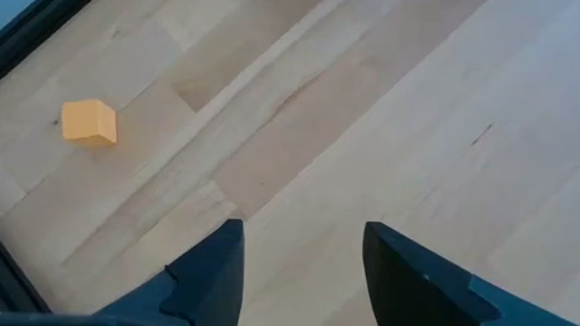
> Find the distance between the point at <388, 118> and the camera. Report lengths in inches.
Approximately 12.8 inches.
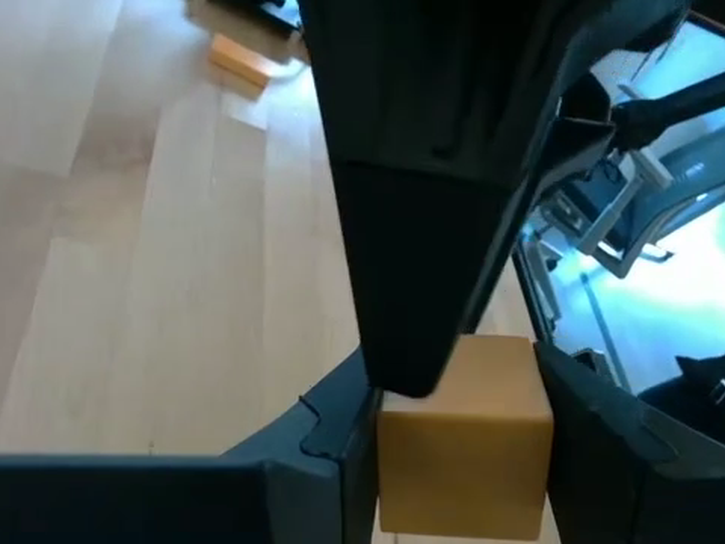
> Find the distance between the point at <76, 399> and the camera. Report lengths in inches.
Approximately 11.5 inches.
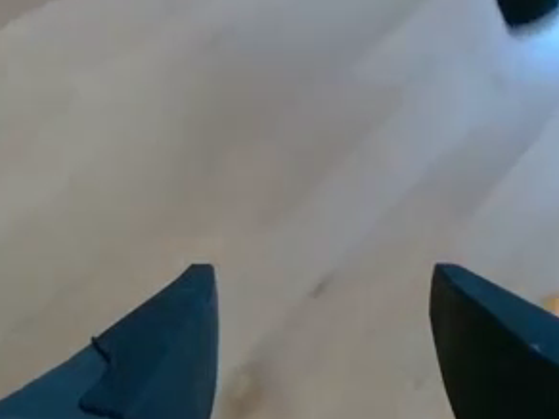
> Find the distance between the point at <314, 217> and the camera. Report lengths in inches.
Approximately 15.9 inches.
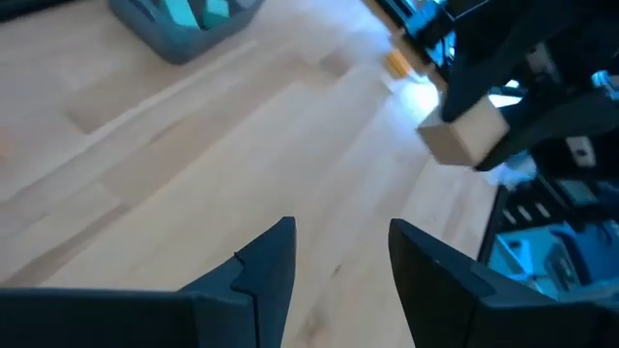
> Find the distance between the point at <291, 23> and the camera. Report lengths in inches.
Approximately 21.6 inches.
